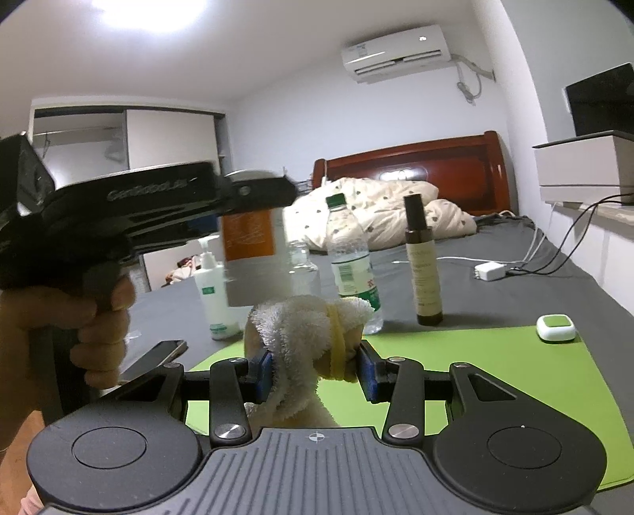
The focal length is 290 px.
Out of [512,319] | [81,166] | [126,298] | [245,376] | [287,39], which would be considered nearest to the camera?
[245,376]

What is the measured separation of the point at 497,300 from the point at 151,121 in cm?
277.5

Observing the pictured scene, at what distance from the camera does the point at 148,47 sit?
51.36 inches

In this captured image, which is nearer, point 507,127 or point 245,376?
point 245,376

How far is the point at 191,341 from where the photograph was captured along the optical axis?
524 mm

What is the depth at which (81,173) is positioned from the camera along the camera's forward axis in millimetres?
1887

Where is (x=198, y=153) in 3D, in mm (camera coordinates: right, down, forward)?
(-1137, -1159, 2530)

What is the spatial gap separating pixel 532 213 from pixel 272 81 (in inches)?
96.93

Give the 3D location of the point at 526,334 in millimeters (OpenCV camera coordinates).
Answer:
(275, 79, 312)

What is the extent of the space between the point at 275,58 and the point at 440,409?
260.4cm

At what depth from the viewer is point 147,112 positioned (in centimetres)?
201.7

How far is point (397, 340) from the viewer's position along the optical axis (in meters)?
0.41

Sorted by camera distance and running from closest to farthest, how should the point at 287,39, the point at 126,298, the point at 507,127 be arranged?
1. the point at 126,298
2. the point at 507,127
3. the point at 287,39

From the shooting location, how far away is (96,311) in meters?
0.13

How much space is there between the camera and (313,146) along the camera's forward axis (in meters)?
2.37

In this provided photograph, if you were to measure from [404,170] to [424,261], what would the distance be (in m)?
1.77

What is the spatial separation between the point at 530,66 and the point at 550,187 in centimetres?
51.1

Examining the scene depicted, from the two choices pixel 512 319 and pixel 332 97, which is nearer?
pixel 512 319

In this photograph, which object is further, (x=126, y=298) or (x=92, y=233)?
(x=126, y=298)

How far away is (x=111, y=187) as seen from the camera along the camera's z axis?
3.76 inches

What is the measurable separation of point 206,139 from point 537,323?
3.02m

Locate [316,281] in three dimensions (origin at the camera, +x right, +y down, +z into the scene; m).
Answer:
(0.000, 0.012, 0.517)

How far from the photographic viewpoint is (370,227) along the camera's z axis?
1.14 metres
